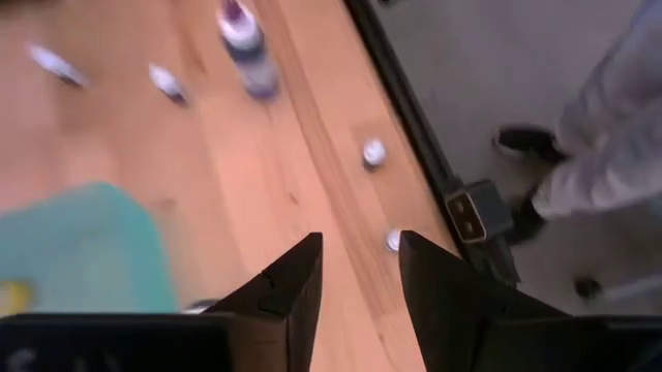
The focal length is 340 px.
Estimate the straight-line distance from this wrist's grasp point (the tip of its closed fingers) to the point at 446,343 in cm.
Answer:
4.2

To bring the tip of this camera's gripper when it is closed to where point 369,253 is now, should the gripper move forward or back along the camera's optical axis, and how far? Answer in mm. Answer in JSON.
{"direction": "forward", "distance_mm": 199}

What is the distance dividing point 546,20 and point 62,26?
61.04 inches

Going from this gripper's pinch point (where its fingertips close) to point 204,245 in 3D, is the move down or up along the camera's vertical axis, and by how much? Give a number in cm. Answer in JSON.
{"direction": "down", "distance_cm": 3.3}

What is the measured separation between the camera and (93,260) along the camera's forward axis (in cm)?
30.8

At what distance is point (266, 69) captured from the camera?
31.4cm

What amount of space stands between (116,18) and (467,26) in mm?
1270

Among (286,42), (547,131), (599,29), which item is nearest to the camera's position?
(286,42)

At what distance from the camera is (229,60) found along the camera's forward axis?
1.182 feet

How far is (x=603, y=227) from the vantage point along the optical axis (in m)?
1.047

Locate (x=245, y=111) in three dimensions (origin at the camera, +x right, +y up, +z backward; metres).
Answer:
(-0.091, 0.081, -0.345)

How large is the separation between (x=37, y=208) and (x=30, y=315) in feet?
1.259

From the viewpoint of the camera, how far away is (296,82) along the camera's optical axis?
13.90 inches

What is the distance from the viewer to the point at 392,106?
346 millimetres

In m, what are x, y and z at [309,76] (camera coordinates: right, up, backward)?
(-0.026, 0.119, -0.355)

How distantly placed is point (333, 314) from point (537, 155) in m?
1.124

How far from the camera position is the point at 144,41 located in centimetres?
36.7

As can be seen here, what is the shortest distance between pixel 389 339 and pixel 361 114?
0.215 metres

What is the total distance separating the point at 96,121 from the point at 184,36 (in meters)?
0.130

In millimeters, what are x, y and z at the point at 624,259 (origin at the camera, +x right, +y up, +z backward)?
(893, -217, -1020)

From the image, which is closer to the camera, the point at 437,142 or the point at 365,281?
the point at 365,281

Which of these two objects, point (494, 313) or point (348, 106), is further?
point (348, 106)

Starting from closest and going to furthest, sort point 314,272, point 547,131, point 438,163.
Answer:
point 314,272
point 438,163
point 547,131

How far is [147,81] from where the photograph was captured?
1.163ft

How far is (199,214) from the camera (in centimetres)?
31.8

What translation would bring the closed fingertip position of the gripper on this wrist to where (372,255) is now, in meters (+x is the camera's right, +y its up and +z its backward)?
(0.025, -0.042, -0.198)

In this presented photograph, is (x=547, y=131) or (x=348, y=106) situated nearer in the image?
(x=348, y=106)
